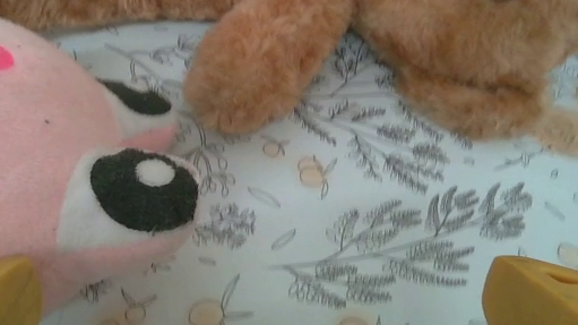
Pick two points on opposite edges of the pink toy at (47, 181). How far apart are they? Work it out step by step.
True size ~ 6.8 cm
Edges: (47, 42), (47, 311)
Apparent size = 311 - 42 = 269 px
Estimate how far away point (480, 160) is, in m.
0.190
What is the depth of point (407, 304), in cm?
14.9
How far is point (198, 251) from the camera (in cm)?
15.5
